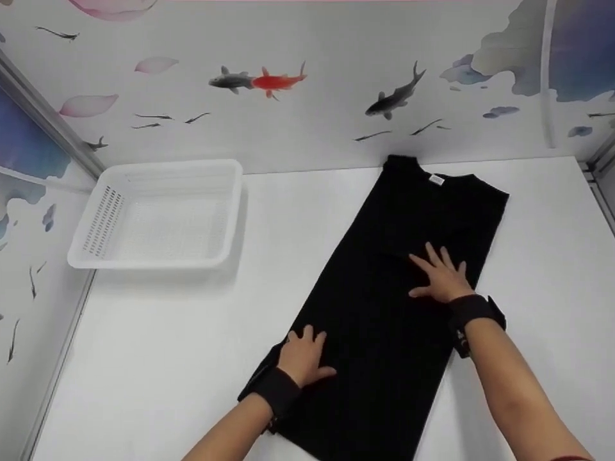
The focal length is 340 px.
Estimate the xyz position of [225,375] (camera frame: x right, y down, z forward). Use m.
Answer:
(-0.153, 0.270, 0.625)

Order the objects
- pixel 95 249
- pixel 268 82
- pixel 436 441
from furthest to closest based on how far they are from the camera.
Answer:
pixel 95 249 > pixel 268 82 > pixel 436 441

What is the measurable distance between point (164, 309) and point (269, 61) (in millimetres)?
540

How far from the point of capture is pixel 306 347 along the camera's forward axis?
0.569m

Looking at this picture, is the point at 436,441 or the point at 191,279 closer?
the point at 436,441

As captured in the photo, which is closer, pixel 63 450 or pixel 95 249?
pixel 63 450

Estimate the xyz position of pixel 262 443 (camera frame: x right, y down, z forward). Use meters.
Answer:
(-0.076, 0.361, 0.576)

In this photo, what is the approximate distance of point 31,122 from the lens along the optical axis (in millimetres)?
684

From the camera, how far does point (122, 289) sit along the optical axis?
0.750 metres

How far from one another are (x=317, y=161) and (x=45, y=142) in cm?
60.4

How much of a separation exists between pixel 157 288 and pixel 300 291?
32.3 cm

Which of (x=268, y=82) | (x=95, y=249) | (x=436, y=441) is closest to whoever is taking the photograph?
(x=436, y=441)

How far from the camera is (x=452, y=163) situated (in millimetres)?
828

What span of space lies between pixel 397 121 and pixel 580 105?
34.9 centimetres

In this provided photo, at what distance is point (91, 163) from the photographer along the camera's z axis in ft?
2.675

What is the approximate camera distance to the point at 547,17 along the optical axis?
556 mm

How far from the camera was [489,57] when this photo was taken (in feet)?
2.007

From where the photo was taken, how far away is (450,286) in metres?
0.588

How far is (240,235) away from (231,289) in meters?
0.135

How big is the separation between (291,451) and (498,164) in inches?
29.50

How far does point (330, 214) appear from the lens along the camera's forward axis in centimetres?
78.4

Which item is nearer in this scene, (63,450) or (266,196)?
(63,450)

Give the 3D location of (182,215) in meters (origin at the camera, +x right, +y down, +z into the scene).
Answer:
(-0.296, -0.036, 0.795)
